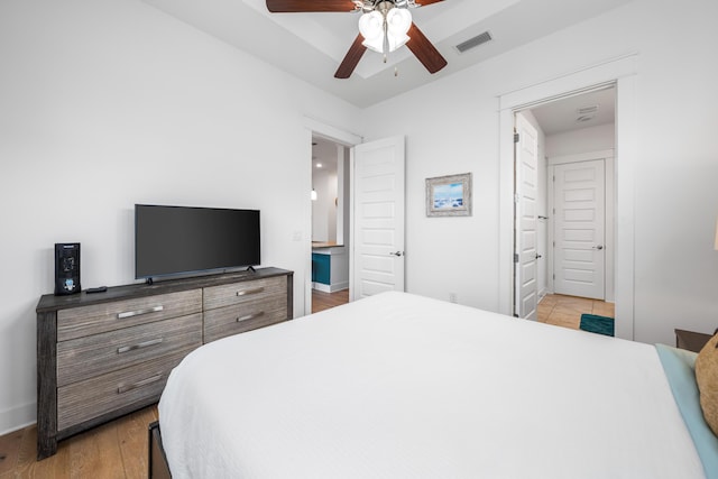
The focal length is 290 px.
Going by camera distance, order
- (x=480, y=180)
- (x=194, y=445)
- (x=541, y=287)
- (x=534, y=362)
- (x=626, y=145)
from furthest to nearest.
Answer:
(x=541, y=287), (x=480, y=180), (x=626, y=145), (x=534, y=362), (x=194, y=445)

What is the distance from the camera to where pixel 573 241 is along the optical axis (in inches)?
194

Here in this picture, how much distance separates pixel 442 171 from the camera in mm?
3240

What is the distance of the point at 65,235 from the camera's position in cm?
187

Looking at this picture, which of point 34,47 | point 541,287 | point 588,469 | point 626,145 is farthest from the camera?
point 541,287

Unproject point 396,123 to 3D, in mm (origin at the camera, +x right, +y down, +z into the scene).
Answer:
(477, -1466, 3646)

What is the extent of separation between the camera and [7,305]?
5.60 feet

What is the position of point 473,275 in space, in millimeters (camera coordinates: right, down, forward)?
(1199, 374, 2996)

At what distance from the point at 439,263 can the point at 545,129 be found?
3.38m

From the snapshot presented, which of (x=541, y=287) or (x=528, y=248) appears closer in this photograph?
(x=528, y=248)

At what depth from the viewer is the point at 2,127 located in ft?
5.52

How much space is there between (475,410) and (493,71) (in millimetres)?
3103

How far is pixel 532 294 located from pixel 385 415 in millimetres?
3028

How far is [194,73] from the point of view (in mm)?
2453

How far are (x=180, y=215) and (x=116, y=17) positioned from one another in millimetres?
1467

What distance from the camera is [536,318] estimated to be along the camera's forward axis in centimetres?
358

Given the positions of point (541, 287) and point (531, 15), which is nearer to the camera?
point (531, 15)

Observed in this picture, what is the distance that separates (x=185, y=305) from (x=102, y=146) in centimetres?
125

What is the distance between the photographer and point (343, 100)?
3746 millimetres

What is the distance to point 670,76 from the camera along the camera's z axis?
201cm

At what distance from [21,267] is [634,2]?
452 cm

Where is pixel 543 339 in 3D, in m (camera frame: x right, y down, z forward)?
(0.85, 0.46, 1.32)

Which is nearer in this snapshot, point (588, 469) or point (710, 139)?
point (588, 469)
